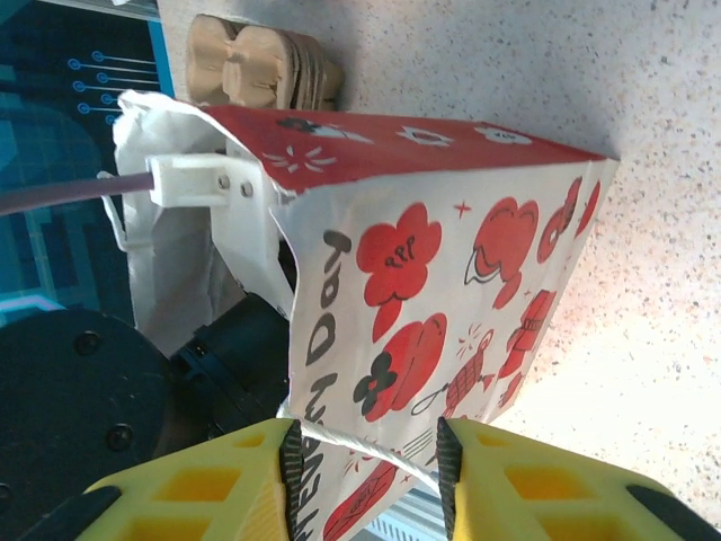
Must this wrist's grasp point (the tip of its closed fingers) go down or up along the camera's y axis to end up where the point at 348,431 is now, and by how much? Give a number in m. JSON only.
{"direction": "down", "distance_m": 0.025}

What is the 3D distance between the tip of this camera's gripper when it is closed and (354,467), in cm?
11.5

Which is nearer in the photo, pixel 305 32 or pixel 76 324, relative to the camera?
pixel 76 324

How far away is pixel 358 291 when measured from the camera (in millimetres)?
140

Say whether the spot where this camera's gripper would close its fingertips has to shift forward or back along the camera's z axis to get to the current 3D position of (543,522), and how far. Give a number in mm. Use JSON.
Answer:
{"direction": "back", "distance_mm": 37}

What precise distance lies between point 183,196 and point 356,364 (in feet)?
0.32

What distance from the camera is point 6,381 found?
110 mm

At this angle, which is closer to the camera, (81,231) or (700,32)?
(700,32)

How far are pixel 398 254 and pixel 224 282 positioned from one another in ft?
0.49

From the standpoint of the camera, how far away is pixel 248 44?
1.413ft

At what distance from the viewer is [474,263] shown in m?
0.19

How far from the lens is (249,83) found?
452mm

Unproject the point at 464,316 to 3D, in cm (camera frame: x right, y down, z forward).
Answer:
(4.8, 1.9, 20.5)

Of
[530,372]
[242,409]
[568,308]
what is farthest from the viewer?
[530,372]

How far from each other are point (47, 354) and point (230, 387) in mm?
80

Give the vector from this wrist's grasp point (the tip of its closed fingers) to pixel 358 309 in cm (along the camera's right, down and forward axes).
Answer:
(-0.2, -2.3, 5.1)

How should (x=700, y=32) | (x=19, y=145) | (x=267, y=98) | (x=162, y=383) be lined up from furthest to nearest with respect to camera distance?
(x=19, y=145), (x=267, y=98), (x=700, y=32), (x=162, y=383)

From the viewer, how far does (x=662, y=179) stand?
264 mm

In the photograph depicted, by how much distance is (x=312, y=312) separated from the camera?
0.13 m

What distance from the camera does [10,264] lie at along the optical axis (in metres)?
0.67

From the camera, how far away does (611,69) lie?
27.4 cm

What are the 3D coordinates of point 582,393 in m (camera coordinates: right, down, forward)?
(0.163, 0.088, 0.324)

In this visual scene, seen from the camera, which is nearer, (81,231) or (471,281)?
(471,281)

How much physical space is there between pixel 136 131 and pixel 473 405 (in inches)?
9.45

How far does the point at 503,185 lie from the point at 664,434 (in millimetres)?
227

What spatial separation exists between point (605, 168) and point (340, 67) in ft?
0.96

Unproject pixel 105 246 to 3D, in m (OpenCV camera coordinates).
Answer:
(-0.446, -0.050, 0.760)
